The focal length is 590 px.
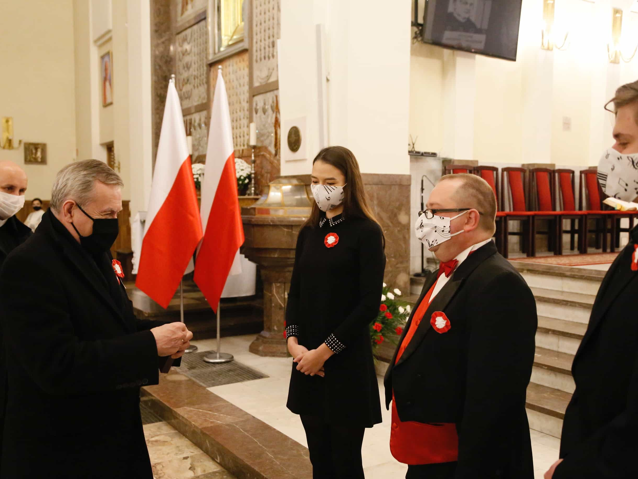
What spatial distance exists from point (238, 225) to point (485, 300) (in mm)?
3502

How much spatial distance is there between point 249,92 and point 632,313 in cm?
675

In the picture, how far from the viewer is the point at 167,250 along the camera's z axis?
15.9 feet

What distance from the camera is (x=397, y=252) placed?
19.4 feet

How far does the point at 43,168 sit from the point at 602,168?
521 inches

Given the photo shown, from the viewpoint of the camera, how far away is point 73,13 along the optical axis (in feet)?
41.6

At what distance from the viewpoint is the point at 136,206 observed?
979 cm

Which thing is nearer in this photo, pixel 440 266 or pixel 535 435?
pixel 440 266

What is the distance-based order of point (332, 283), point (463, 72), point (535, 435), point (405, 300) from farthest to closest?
point (463, 72) → point (405, 300) → point (535, 435) → point (332, 283)

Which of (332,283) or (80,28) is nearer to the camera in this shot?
(332,283)

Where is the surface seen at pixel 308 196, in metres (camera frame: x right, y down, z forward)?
(-0.11, -0.42, 5.74)

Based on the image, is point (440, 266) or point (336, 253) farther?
point (336, 253)

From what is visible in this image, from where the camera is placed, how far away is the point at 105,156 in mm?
11874

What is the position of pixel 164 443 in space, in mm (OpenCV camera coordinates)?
(-935, 1237, 3555)

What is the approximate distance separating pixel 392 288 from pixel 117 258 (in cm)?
550

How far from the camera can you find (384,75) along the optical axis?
575 cm

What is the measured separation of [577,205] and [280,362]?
5166 mm

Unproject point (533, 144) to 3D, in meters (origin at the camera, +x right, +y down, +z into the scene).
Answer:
(2.90, -1.28, 8.03)

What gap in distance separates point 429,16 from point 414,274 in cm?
291

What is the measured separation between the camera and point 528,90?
26.4 ft

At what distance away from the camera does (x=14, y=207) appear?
2590 mm

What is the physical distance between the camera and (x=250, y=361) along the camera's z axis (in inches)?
202

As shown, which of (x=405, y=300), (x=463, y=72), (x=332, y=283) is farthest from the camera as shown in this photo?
(x=463, y=72)
